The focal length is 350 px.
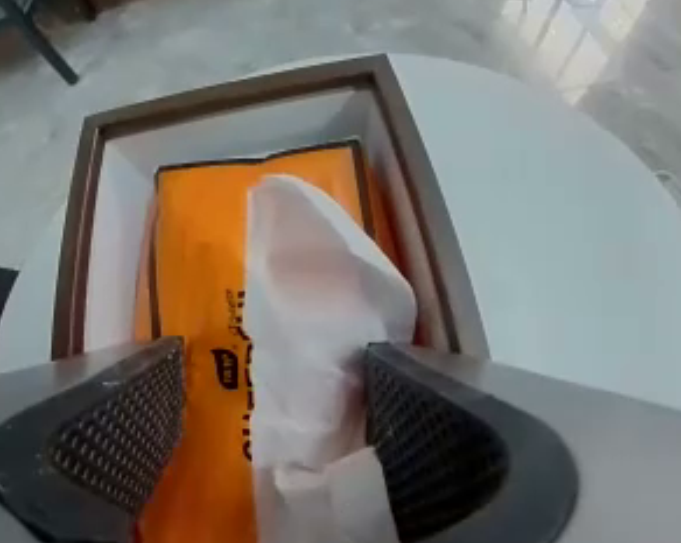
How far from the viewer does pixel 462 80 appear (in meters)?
0.222

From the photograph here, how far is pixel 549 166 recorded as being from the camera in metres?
0.210

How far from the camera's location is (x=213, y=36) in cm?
104.4

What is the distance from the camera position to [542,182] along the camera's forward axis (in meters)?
0.208

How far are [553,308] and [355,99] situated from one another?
0.160 m

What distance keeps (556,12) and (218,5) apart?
4.586ft

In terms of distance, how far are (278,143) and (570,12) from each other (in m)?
1.682

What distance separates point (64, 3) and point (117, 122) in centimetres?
176.0

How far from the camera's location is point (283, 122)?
0.411 feet

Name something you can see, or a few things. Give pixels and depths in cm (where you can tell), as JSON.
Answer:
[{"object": "brown wooden holder", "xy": [89, 199], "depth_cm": 10.5}, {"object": "orange tissue pack", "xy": [197, 318]}, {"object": "round white table", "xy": [593, 248]}]

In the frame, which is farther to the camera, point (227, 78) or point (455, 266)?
point (227, 78)

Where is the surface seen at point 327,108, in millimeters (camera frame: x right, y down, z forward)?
(-3, -60, 122)

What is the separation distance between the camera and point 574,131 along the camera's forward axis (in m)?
0.215

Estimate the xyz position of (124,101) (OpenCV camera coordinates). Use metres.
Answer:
(-0.749, -0.571, 0.974)

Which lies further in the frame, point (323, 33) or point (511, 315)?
point (323, 33)

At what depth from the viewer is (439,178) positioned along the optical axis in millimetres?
209

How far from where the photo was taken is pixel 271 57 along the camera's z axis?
102.3cm

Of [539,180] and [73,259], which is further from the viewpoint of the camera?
[539,180]
